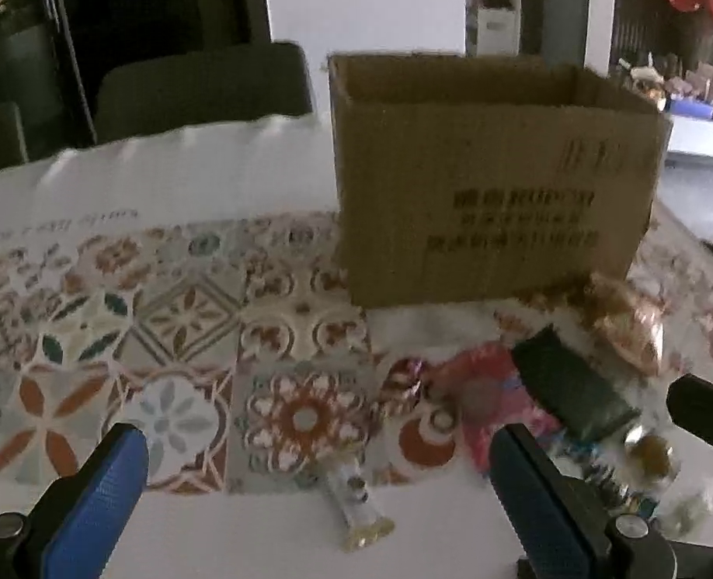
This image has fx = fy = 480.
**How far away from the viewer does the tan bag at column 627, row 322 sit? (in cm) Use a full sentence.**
From where the picture was taken, the tan bag at column 627, row 322 is about 28.1 cm away.

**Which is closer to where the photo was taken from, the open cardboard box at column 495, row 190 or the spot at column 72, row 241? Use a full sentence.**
Weighing the open cardboard box at column 495, row 190 against the spot at column 72, row 241 for camera distance, the nearer is the open cardboard box at column 495, row 190.

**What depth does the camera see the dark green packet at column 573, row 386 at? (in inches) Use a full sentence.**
The camera is separated from the dark green packet at column 573, row 386 by 10.7 in.

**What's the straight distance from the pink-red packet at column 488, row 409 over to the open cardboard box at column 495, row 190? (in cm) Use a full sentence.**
From the pink-red packet at column 488, row 409 to the open cardboard box at column 495, row 190 it is 13.2 cm.

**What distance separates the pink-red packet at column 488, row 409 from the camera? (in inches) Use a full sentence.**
The depth of the pink-red packet at column 488, row 409 is 9.9 in.

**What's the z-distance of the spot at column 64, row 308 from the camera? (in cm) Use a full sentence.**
The spot at column 64, row 308 lies at roughly 35.8 cm from the camera.

